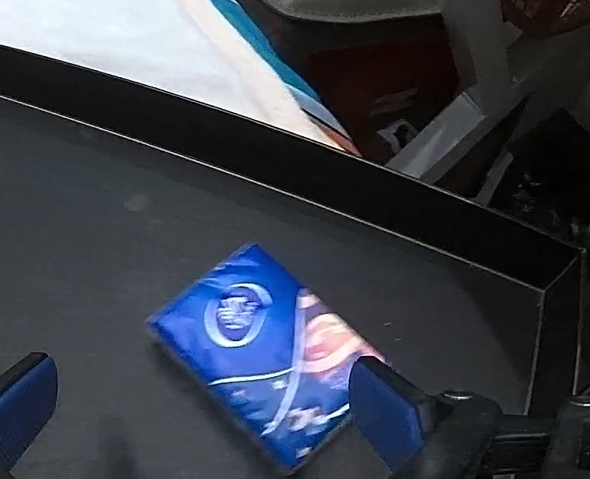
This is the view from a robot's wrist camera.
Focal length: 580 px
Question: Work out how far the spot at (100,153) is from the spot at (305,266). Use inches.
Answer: Roughly 4.3 in.

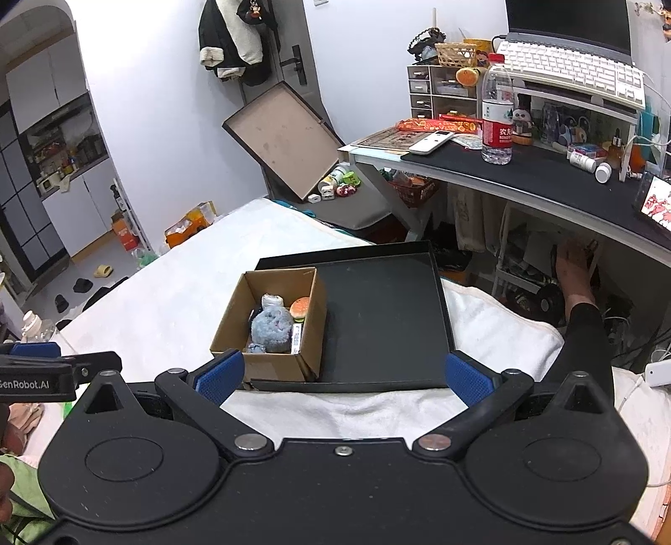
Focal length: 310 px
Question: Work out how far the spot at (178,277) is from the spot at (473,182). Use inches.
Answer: Roughly 31.1 in.

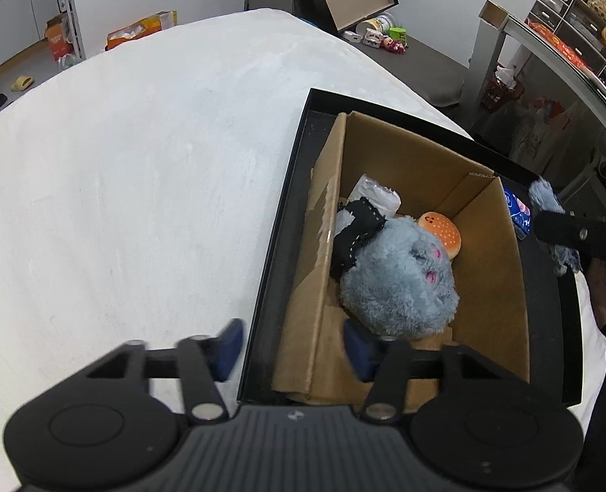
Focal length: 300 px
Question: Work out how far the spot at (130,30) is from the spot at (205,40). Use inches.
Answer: Roughly 33.5 in.

